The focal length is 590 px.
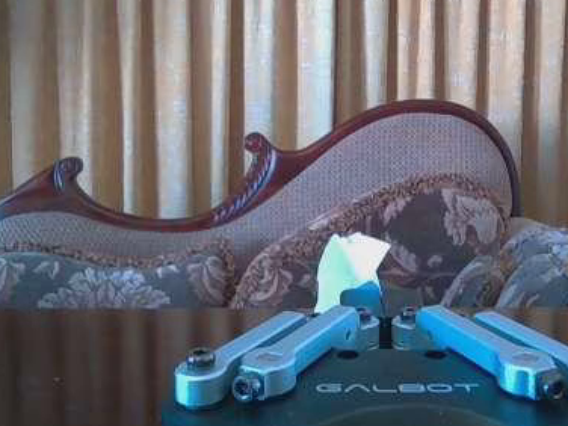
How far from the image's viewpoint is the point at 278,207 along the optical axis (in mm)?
1792

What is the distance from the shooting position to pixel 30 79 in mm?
2352

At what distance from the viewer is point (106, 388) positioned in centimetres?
46.0

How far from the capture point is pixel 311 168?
1.799 m

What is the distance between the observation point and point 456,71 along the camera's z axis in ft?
7.509

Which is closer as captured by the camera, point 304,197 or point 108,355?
point 108,355

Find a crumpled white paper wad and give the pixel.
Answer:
[352, 257]

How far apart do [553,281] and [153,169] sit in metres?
1.747

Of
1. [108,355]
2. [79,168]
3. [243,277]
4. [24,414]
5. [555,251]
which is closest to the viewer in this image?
[24,414]

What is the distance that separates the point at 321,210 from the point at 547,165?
1146 mm

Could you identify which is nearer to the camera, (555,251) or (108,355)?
(108,355)

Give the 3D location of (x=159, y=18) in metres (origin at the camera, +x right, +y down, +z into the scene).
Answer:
(-0.478, -0.753, 2.286)

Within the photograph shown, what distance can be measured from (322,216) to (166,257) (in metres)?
0.437

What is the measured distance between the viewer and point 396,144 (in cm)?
173.2

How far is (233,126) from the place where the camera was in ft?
7.670

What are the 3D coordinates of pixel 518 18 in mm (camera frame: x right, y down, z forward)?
(938, -776, 2221)

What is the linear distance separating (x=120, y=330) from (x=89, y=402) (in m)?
0.145

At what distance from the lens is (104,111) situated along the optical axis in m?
2.354
